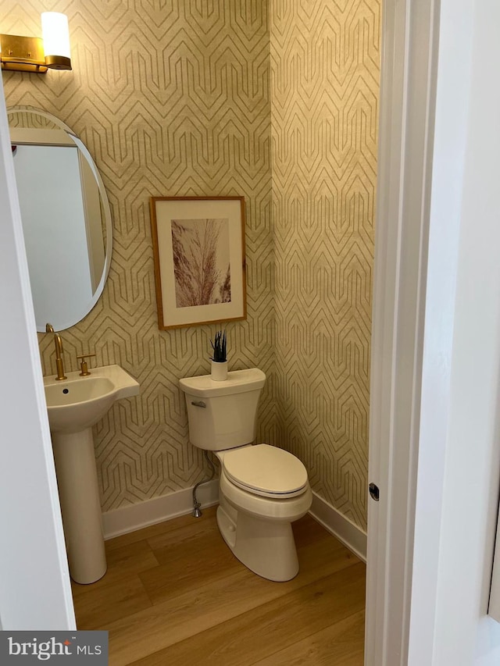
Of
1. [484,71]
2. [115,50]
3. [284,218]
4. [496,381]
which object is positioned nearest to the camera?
[484,71]

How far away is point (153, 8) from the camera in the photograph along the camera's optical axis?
221 centimetres

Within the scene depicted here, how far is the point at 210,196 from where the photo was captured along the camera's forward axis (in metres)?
2.49

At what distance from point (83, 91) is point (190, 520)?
2.09m

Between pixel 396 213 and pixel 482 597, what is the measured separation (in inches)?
43.0

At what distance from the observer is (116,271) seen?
92.4 inches

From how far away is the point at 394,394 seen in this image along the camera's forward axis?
1159 millimetres

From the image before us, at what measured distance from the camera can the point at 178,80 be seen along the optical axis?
2328mm

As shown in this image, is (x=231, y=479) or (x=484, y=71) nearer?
(x=484, y=71)

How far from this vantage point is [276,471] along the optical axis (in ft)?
7.28

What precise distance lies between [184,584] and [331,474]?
837mm

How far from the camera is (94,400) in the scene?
196cm

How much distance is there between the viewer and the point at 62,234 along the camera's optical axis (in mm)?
2213

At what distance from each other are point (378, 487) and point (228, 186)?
176cm

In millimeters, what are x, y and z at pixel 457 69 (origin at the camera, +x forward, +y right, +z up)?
(1001, 408, 520)

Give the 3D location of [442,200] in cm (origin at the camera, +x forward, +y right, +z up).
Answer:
(104, 39, 27)

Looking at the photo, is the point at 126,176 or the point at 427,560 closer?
the point at 427,560

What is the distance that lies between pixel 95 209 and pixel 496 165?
1668mm

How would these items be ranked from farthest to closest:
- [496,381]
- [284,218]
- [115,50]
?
[284,218], [115,50], [496,381]

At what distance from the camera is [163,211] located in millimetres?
2395

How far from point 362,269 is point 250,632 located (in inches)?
58.3

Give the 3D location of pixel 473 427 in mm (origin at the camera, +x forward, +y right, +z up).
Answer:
(1261, 555, -234)
